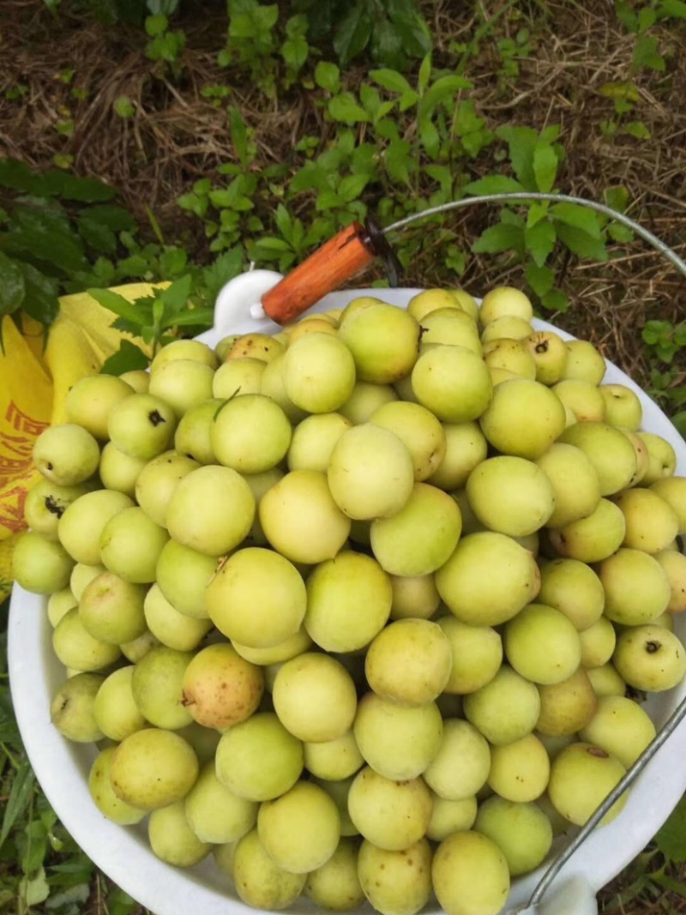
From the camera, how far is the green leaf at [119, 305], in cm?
~81.9 cm
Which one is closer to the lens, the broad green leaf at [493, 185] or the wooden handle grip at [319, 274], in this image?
The wooden handle grip
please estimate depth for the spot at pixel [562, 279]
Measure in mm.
~1123 mm
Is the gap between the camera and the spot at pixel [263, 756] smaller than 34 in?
Yes
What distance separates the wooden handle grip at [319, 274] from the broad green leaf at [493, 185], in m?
~0.256 m
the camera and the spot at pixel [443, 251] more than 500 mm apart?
Yes
